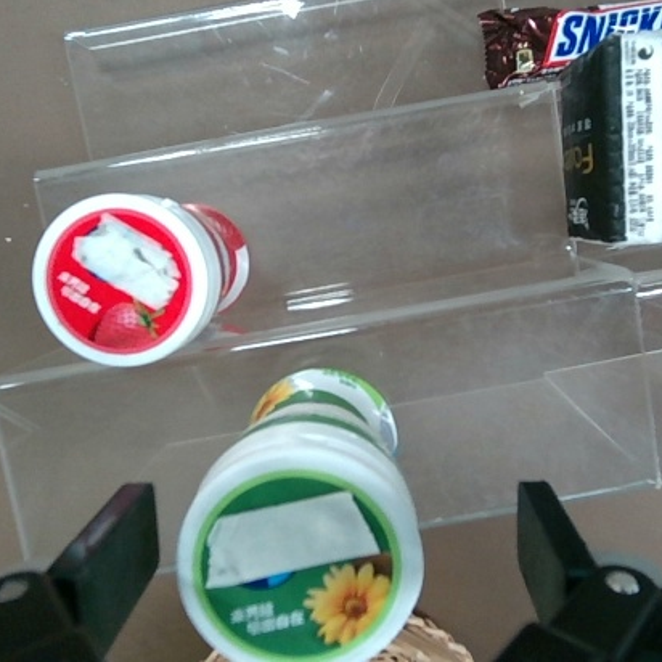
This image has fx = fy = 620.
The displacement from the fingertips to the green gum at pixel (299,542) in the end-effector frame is 0.3 inches to the left, 0.0 inches down and 0.9 inches back.
